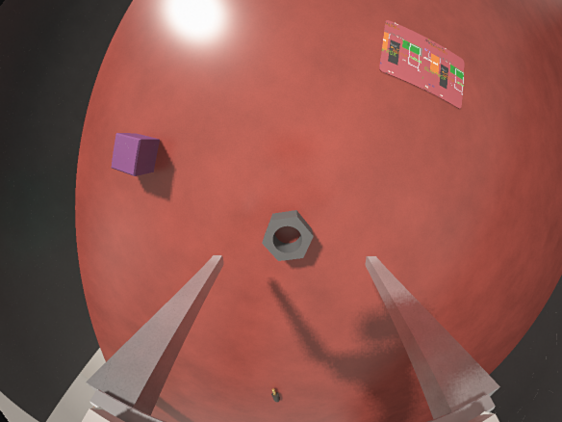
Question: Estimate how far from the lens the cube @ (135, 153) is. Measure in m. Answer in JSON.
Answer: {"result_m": 0.130}

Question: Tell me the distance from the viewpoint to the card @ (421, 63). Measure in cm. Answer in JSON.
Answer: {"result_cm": 12.4}

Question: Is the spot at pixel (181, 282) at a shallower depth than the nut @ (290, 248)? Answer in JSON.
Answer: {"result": false}

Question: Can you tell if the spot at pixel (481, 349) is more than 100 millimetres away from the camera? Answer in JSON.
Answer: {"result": true}

